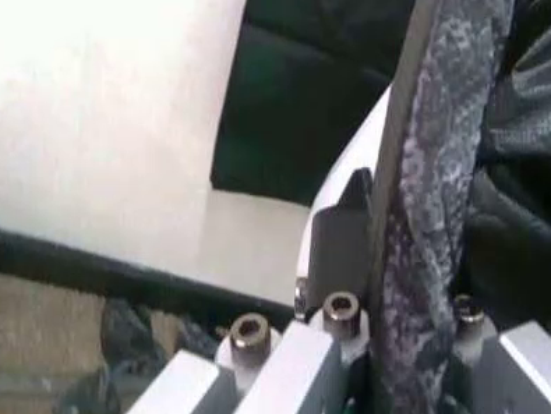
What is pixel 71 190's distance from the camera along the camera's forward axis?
460 mm

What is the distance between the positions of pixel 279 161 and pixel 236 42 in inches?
3.11

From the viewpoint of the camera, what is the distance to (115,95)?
398 mm

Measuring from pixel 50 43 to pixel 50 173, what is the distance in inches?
4.29

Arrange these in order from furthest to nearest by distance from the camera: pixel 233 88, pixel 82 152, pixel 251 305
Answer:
pixel 251 305, pixel 82 152, pixel 233 88

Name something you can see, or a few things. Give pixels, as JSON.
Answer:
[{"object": "trash bin", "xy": [359, 161]}]

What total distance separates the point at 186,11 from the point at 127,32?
0.048 m

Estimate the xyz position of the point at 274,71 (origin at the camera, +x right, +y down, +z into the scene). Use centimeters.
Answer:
(0.0, -7.6, 34.5)

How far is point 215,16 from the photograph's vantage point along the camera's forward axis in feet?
1.163

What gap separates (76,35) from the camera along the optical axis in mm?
369

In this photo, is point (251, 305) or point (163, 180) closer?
point (163, 180)

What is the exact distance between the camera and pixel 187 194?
0.457 metres

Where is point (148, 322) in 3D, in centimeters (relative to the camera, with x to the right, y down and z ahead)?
(-14.0, 9.8, 53.8)

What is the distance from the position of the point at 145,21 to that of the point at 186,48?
0.032 meters

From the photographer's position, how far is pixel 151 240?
0.491 m

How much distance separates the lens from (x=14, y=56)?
0.381 meters

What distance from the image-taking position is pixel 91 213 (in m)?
0.475

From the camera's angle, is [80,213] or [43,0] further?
[80,213]
